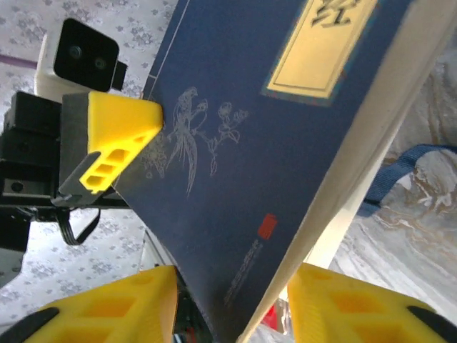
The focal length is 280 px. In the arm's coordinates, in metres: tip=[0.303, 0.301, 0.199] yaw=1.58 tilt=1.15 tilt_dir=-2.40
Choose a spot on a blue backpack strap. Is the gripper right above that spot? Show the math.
Blue backpack strap: at (389, 174)
Going straight down, the gripper lands at: (451, 263)
Gap right in the picture ≈ -0.027 m
Gap up in the picture ≈ 0.069 m
Picture right, in the arm's axes = (cos(yaw), sin(yaw)) = (cos(1.58), sin(1.58)) = (-0.009, 1.000)
Picture up, in the arm's axes = (-sin(yaw), cos(yaw)) = (-1.000, -0.009)
Move = gap right × picture right + gap up × picture up = -0.027 × (-0.009, 1.000) + 0.069 × (-1.000, -0.009) = (-0.069, -0.028) m
New position = tip + move = (0.303, 0.301) + (-0.069, -0.028) = (0.234, 0.273) m
Distance to move = √((-0.069)² + (-0.028)²) = 0.074 m
Lined up (within 0.02 m)? 0.074 ≥ 0.02, so no
